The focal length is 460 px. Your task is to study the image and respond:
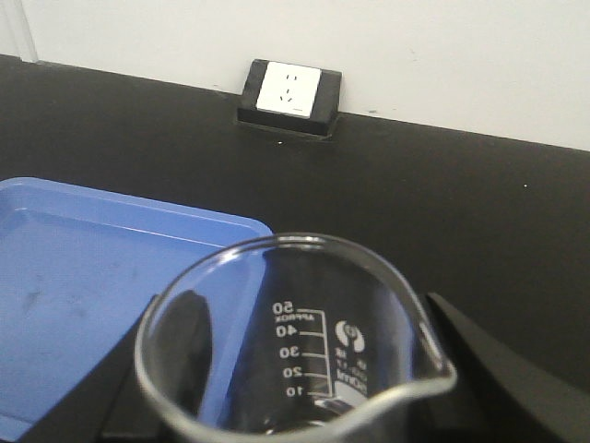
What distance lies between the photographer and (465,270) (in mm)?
496

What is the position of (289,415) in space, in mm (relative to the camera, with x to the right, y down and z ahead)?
(-1, 56, 121)

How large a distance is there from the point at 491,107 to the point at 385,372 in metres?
0.693

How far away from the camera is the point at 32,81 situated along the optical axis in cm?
78.3

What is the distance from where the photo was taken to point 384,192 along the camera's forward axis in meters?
0.598

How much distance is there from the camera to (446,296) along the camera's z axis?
46.4 cm

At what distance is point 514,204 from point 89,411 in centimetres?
61.1

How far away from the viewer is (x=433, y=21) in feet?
2.148

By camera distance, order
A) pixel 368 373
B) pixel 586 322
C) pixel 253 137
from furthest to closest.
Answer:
pixel 253 137, pixel 586 322, pixel 368 373

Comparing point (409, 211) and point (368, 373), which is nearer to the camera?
point (368, 373)

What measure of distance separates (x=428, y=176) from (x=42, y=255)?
0.482 meters

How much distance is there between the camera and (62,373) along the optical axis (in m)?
0.376

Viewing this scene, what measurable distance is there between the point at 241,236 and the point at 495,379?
42.3 centimetres

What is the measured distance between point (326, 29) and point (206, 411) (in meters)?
0.673

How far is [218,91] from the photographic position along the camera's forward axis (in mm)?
796

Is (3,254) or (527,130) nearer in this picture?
(3,254)

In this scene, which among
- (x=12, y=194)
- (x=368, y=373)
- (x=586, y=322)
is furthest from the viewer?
(x=12, y=194)

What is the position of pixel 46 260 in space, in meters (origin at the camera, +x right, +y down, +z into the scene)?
(-0.256, 0.057, 0.470)

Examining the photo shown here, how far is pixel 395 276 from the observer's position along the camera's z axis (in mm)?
108

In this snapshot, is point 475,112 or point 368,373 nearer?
point 368,373

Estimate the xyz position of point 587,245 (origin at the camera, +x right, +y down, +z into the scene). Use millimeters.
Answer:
(343, 48, 537)

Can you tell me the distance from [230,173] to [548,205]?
0.417m

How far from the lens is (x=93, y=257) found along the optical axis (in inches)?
18.77
